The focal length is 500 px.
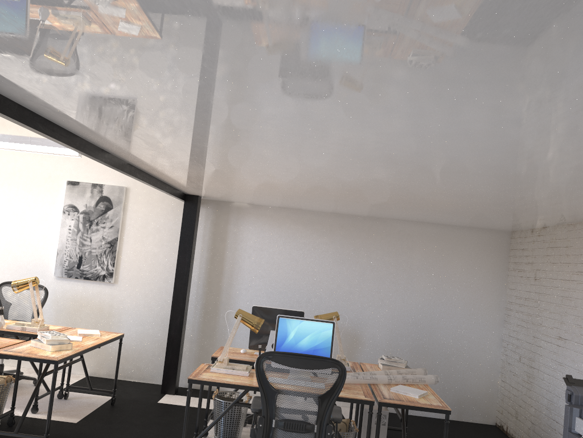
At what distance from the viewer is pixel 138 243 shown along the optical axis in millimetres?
6203

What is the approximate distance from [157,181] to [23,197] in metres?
2.58

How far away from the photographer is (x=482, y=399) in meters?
5.94

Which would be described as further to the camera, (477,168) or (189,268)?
(189,268)

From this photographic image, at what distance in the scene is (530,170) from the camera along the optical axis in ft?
8.86

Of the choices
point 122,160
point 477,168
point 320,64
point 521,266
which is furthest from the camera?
point 521,266

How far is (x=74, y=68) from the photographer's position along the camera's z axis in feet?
6.06

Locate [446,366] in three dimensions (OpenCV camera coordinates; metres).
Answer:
(1.84, 1.66, 5.98)

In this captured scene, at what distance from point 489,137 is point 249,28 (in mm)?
1245

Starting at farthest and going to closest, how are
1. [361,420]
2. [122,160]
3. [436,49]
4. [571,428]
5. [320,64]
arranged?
[361,420] → [122,160] → [571,428] → [320,64] → [436,49]

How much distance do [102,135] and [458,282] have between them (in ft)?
14.8

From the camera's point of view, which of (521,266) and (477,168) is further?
(521,266)

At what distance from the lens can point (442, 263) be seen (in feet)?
19.9

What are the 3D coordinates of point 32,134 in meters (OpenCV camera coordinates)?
(-3.26, -1.15, 6.34)

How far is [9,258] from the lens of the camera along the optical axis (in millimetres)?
6244

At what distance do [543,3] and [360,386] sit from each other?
11.2ft

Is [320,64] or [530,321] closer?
[320,64]

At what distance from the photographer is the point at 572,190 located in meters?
3.10

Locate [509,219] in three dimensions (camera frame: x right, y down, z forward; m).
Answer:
(2.13, -0.07, 4.92)

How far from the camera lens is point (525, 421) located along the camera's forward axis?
5.17 meters

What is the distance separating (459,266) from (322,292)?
5.47ft

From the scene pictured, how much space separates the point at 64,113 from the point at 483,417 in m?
5.55

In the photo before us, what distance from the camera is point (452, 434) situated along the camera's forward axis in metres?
5.38
